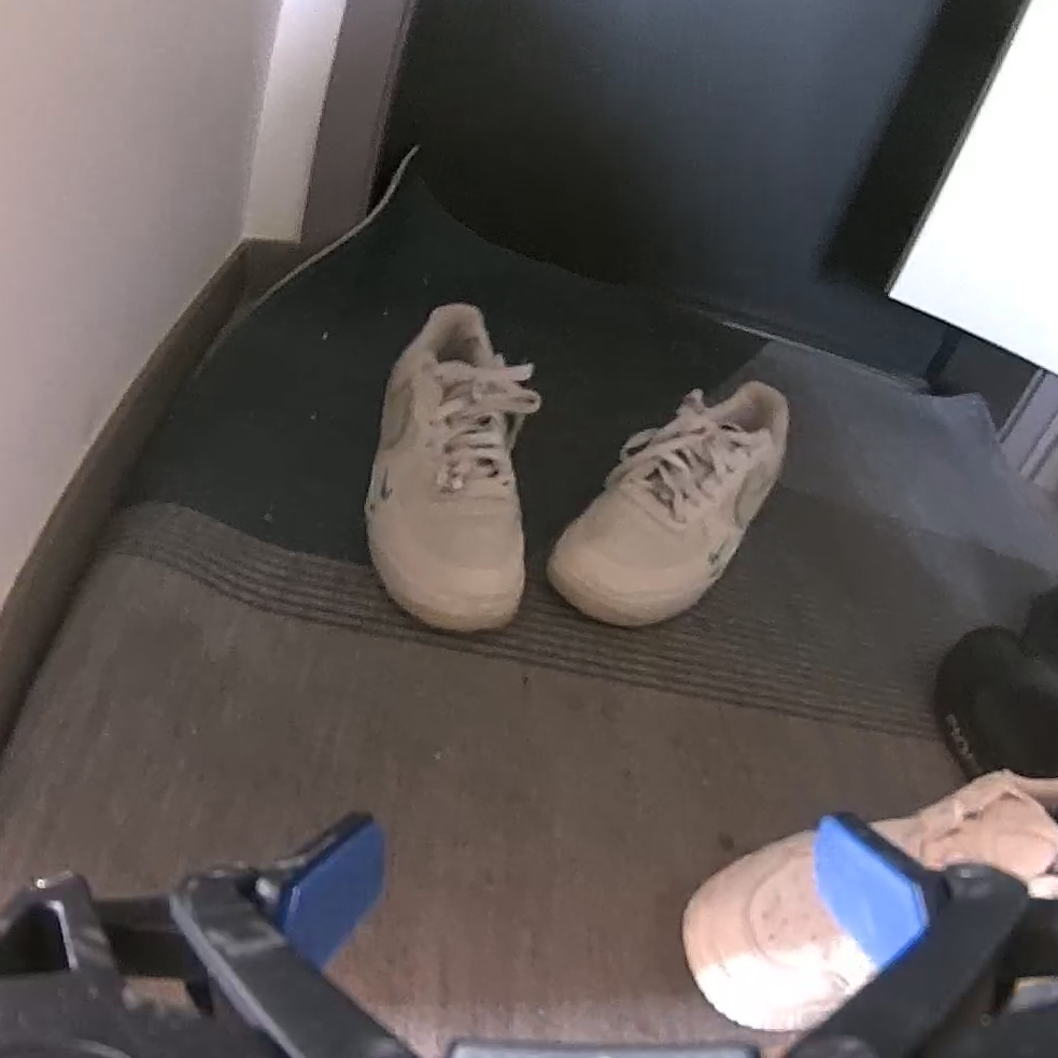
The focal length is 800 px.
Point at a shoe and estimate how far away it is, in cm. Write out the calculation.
Pixel: (659, 536)
Edge pixels: (620, 459), (740, 543)
Apparent size = √((740 − 620)² + (543 − 459)²) = 146 px
Real size ≈ 11.1 cm
Distance from the camera = focal length × real size / apparent size = 800 × 11.1 / 146 = 60.8 cm
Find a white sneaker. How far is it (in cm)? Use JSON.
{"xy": [443, 497], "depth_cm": 50.6}
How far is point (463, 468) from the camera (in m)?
0.513
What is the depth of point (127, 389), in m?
0.486
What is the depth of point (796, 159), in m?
0.899
